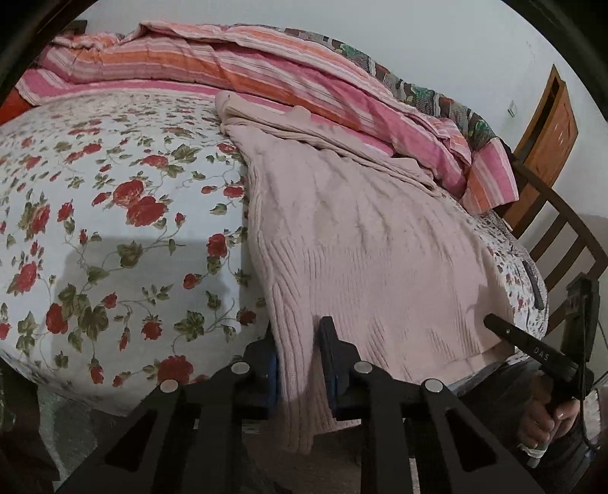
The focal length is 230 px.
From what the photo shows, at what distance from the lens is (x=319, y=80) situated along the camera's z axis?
422mm

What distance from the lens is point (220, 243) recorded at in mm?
125

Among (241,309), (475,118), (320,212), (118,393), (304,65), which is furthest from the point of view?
(475,118)

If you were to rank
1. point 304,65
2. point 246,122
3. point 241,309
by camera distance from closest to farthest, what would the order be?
point 241,309, point 246,122, point 304,65

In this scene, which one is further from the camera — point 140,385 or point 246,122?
point 246,122

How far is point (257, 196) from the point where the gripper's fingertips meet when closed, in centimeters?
8.2

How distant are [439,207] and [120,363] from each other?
36.7 cm

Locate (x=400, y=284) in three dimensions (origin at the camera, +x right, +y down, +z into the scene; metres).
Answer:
(0.072, 0.014, 0.157)

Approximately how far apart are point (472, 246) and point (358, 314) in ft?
0.749

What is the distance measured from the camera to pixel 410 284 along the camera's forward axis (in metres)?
0.161

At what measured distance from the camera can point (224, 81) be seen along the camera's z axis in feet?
1.286

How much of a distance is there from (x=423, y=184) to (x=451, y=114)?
1.760 feet

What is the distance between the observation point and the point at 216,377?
0.236 ft

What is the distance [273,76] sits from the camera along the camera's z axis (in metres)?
0.400

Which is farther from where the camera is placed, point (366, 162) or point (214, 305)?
point (366, 162)

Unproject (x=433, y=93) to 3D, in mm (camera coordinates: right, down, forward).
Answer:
(476, -613, 564)

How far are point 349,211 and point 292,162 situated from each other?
0.069 m

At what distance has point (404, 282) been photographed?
0.522 feet

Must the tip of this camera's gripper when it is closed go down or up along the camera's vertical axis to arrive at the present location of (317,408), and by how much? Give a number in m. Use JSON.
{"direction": "down", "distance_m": 0.029}

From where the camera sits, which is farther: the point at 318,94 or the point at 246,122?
the point at 318,94

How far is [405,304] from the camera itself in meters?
0.152

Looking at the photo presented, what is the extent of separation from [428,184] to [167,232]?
40.1cm

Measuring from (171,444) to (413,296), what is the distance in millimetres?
168

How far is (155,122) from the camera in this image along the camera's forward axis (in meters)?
0.180

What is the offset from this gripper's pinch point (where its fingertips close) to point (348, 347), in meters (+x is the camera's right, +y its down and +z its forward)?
(0.020, 0.000, -0.039)

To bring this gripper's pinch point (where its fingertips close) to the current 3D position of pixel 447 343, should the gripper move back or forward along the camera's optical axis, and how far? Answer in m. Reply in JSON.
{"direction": "forward", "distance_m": 0.023}

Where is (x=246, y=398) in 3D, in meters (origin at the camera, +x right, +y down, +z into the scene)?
(-0.018, 0.044, 0.067)
